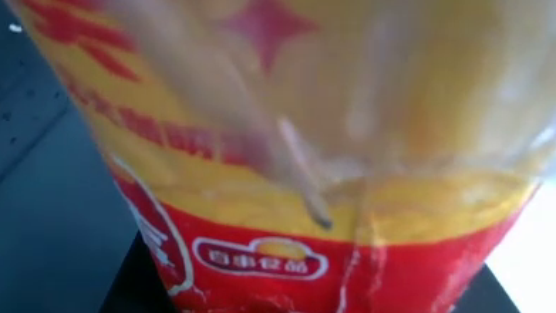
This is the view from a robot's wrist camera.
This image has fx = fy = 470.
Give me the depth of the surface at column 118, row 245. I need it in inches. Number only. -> 11.3
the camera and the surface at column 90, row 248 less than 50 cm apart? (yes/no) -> yes
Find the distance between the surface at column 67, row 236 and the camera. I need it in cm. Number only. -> 28.3
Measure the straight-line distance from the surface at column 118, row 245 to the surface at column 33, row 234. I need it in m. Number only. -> 0.052
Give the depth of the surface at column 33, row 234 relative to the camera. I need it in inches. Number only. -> 11.0
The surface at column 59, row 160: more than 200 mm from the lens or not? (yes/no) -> yes
